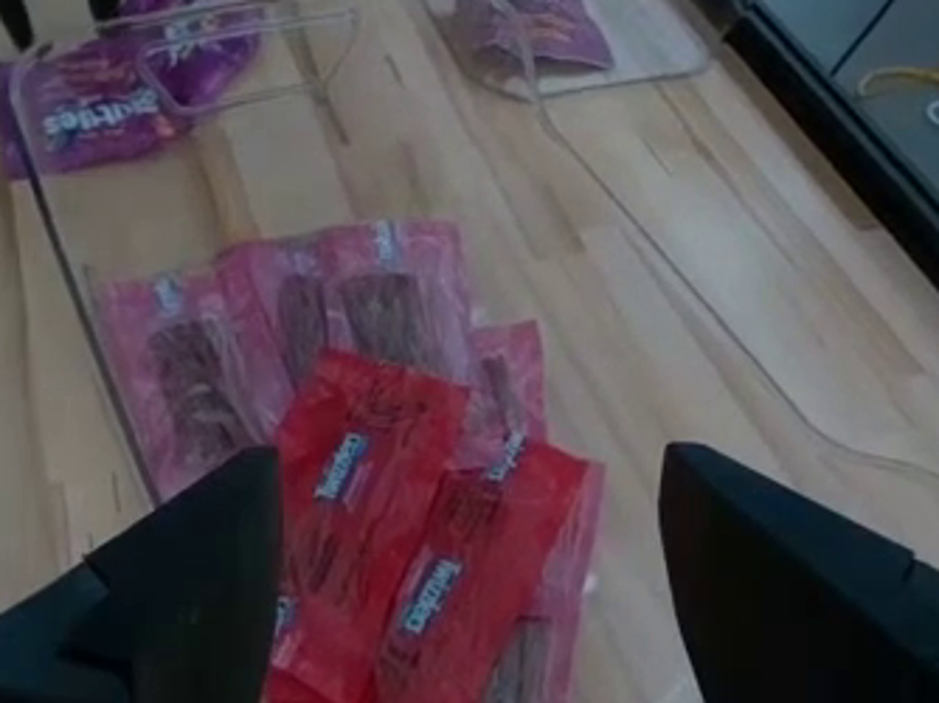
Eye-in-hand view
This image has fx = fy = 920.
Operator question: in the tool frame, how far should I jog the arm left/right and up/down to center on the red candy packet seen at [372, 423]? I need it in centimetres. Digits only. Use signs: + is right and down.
(-0.8, 7.9)

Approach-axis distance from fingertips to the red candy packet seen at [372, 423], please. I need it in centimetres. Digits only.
17.3

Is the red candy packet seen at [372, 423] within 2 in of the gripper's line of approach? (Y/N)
N

